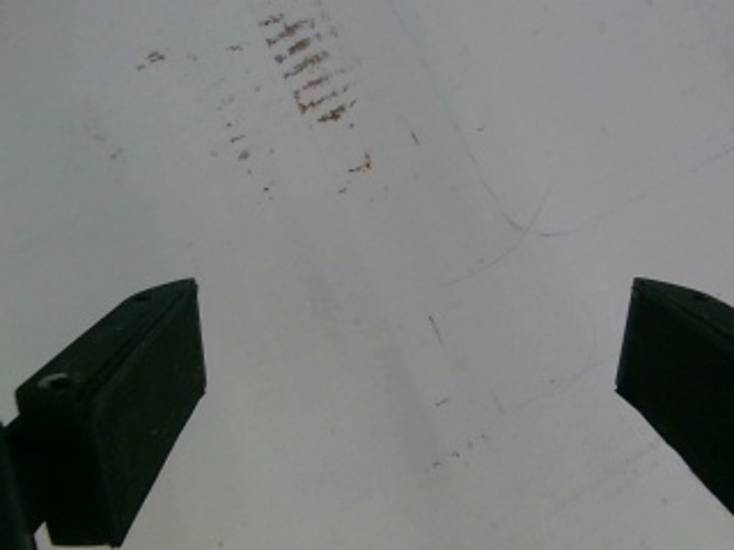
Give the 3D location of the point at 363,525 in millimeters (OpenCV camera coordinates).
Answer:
(-2, 128, 254)

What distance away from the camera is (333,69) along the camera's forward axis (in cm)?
28.2

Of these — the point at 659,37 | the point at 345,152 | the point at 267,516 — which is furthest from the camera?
the point at 659,37

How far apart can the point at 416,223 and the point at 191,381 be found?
19.8 cm

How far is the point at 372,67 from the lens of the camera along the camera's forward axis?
0.284 m

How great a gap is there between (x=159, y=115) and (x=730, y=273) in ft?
1.101

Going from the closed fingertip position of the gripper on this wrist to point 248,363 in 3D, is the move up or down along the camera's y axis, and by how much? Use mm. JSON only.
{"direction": "down", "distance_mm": 39}

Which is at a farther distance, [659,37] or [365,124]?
[659,37]

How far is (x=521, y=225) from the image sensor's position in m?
0.280

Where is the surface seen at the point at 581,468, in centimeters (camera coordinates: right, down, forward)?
(11.5, 10.4, 26.7)

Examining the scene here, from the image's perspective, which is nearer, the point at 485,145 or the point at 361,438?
the point at 361,438

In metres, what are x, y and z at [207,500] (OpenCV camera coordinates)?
(-0.080, 0.114, 0.249)

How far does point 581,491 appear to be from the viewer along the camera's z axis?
0.265 metres

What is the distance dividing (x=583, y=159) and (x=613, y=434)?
15.5 cm

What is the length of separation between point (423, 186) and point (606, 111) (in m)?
0.121

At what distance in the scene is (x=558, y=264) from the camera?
0.917 ft

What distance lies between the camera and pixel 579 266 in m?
0.281

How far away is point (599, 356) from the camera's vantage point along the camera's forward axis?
0.275 metres

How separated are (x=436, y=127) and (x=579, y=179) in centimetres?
8.8

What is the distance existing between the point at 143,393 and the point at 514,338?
230 millimetres

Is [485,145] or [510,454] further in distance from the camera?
[485,145]

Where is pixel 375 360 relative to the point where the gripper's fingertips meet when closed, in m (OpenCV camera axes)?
(-0.004, 0.039, 0.152)

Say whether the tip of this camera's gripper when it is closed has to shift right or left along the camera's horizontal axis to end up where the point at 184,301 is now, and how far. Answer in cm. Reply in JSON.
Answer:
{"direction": "left", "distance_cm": 4.0}

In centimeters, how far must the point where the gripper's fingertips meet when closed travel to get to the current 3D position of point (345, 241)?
16.1

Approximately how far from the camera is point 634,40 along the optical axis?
30.2 centimetres

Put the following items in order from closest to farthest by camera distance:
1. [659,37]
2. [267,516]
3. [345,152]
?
1. [267,516]
2. [345,152]
3. [659,37]

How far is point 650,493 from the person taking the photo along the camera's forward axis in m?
0.268
